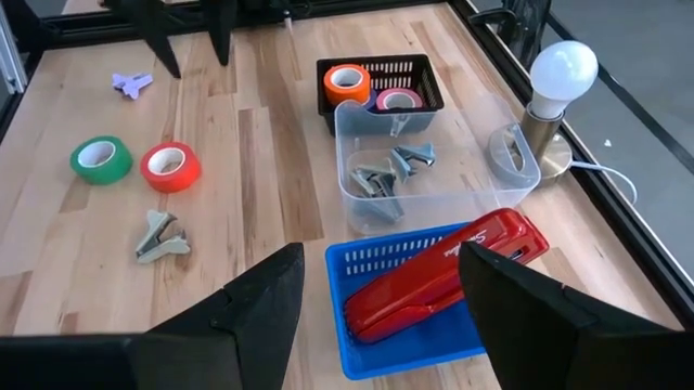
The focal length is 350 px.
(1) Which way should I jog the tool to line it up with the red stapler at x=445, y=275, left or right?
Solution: Right.
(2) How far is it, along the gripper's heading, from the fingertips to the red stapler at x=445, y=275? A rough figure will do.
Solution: 129 mm.
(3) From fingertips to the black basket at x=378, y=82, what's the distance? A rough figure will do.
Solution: 446 mm.
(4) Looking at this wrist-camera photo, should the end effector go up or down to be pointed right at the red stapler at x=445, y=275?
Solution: Down.
